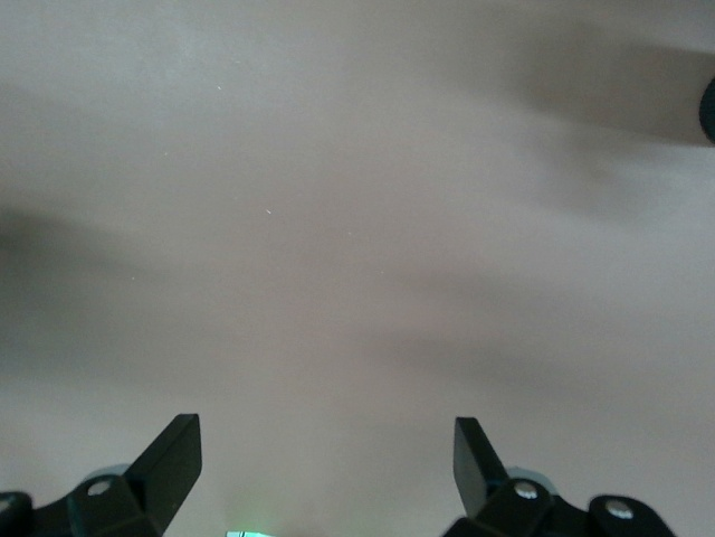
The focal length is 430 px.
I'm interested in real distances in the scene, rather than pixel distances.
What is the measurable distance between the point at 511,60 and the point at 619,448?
542mm

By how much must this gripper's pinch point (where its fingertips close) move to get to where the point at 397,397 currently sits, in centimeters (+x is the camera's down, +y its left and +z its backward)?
(11.1, -6.0, -41.7)

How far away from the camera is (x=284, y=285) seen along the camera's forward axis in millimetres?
534

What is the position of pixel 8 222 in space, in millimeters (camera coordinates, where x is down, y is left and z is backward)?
(-57, 416, -506)

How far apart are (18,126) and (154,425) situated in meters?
0.399

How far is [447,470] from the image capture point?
2.011 feet

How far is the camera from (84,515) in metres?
0.099

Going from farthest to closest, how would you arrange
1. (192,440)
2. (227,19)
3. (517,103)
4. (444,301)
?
(444,301), (517,103), (227,19), (192,440)

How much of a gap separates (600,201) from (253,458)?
1.850 feet

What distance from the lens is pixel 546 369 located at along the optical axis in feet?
1.883

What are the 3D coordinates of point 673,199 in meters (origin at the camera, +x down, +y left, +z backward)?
(-0.085, -0.378, -0.517)

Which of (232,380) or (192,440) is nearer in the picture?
(192,440)

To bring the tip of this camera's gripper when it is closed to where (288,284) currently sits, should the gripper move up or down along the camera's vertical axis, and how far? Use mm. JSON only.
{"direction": "up", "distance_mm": 42}

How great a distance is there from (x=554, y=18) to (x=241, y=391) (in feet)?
1.894

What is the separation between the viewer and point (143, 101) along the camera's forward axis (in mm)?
474

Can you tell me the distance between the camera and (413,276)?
536mm

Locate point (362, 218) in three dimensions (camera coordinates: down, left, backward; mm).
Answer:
(-61, -3, -515)

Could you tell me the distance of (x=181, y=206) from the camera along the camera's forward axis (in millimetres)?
506

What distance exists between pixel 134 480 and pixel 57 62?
52.0 centimetres

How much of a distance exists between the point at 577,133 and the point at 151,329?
1.861 feet

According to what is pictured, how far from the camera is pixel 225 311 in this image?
1.778 feet

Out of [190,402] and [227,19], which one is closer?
[227,19]

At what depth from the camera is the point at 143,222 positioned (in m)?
0.510

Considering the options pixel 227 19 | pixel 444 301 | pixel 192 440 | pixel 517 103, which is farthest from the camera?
pixel 444 301

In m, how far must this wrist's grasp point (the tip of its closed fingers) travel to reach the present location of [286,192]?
0.380

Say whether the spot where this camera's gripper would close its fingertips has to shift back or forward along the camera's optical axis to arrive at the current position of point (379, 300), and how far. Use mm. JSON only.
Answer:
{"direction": "forward", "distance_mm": 379}
